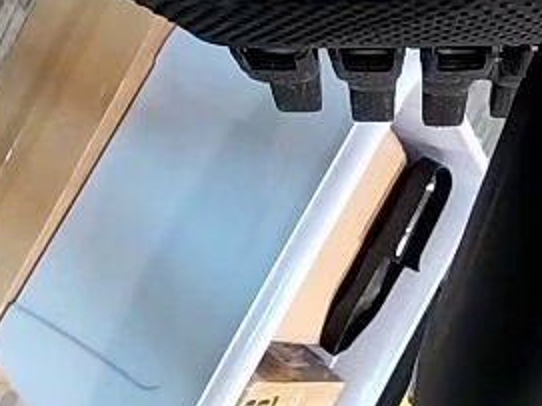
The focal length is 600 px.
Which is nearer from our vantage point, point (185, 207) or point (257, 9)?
point (257, 9)

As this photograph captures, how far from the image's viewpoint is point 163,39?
717 mm

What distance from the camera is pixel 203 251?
60.5 centimetres

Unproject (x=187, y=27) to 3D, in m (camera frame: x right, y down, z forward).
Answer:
(-0.013, -0.028, 0.103)

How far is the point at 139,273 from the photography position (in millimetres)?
646

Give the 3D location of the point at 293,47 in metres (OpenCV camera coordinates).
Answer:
(0.004, -0.028, 0.110)

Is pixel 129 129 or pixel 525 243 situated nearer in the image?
pixel 525 243

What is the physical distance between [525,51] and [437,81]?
1.22 inches

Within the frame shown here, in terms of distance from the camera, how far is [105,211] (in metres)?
0.700

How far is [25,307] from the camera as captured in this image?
0.730m

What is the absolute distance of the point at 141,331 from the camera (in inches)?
24.56

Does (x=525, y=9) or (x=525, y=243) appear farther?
(x=525, y=9)

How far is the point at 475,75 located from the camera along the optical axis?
0.475ft

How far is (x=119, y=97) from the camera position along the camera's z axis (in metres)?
0.715

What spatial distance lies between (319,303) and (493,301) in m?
0.714

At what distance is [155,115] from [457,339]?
661 mm

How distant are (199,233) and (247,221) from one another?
5.6cm

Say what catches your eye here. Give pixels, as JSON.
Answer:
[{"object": "box", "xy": [251, 325]}]
